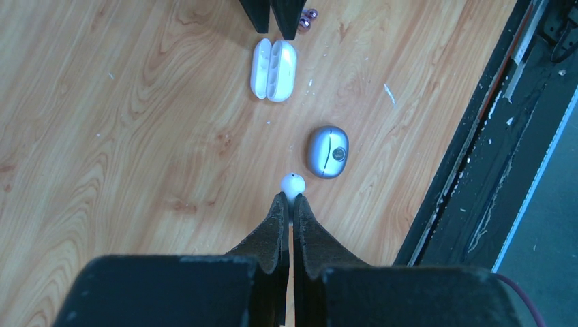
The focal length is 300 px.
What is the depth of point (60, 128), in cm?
30.5
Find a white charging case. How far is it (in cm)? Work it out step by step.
Position in the image: (273, 69)
Endpoints: (270, 99), (277, 41)
Span in pixels = √((277 - 270)² + (99 - 41)²) = 58 px
True span ≈ 6.5 cm
Distance = focal length · true span / span in pixels = 300 · 6.5 / 58 = 33.6 cm
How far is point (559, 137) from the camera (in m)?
0.44
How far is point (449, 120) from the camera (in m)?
0.40
